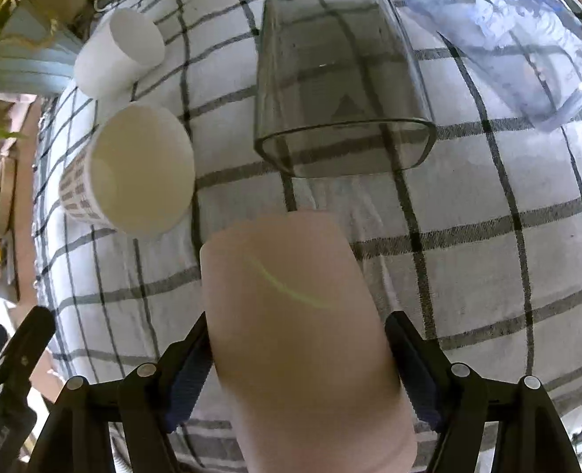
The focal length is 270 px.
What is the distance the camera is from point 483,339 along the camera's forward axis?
4.17 inches

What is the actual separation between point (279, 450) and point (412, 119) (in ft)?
0.371

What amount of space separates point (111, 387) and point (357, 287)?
9.0cm

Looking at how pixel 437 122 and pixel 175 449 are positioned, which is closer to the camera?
pixel 437 122

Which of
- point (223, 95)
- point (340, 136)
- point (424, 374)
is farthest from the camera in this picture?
point (223, 95)

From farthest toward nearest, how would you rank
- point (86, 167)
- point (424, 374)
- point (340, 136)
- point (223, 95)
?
point (223, 95), point (340, 136), point (86, 167), point (424, 374)

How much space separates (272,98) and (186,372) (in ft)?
0.317

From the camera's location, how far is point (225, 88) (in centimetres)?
15.5

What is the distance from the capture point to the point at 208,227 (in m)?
0.154

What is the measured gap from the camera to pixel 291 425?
2.73 inches

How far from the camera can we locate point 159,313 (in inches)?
6.48

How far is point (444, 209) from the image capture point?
11.6 centimetres

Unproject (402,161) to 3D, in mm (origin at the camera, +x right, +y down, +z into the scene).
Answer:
(54, -37, 123)

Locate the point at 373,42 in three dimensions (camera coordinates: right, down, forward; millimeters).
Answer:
(29, -72, 78)

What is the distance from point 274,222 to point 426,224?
0.077 metres

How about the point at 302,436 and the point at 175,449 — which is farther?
the point at 175,449

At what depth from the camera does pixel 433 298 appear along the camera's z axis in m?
0.116

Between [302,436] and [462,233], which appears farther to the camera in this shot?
[462,233]

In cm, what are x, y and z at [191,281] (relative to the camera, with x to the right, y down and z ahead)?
(-6.1, 2.7, 15.6)

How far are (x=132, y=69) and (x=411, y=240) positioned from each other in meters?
0.225

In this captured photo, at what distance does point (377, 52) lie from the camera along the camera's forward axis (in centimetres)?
7.7

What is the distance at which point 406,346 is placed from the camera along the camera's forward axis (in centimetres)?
8.2

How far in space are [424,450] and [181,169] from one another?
0.222 m
